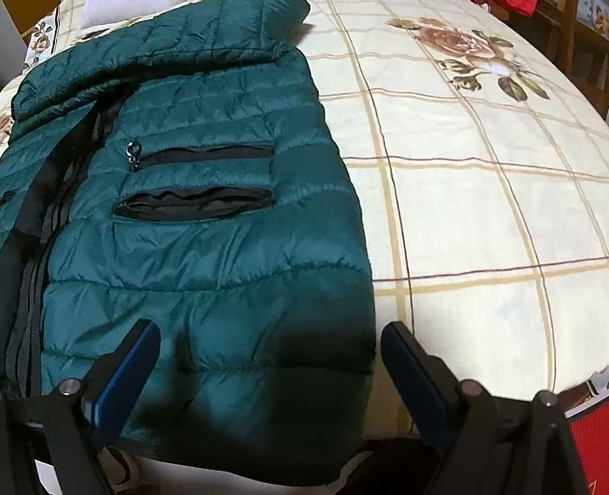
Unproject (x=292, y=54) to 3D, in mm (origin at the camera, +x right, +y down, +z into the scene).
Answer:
(-7, -189, 256)

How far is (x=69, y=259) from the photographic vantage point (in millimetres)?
154

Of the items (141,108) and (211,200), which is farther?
(141,108)

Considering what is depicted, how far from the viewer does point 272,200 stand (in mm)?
169

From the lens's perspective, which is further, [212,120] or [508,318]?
[212,120]

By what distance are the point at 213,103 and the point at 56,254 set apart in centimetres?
17.5

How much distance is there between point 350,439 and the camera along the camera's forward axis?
0.10 metres

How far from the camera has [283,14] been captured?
290mm

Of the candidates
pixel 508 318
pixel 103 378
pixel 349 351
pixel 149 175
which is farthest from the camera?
pixel 149 175

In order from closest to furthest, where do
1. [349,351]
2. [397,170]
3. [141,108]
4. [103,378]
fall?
[103,378], [349,351], [397,170], [141,108]

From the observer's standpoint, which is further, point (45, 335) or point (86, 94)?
point (86, 94)

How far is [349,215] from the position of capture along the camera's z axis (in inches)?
5.86

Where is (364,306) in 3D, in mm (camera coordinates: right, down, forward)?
(26, 25, 127)

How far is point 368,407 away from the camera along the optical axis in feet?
0.45

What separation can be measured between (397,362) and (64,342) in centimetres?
17.6

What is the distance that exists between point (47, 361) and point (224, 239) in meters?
0.14

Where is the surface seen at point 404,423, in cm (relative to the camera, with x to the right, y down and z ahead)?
(5.4, 9.0, 13.3)

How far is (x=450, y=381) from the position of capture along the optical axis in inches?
3.01

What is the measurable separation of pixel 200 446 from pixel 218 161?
6.62 inches

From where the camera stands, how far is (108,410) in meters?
0.06

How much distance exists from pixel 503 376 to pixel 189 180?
23.0 cm

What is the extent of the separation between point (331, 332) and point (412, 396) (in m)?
0.04

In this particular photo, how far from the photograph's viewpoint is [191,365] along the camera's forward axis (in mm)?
124
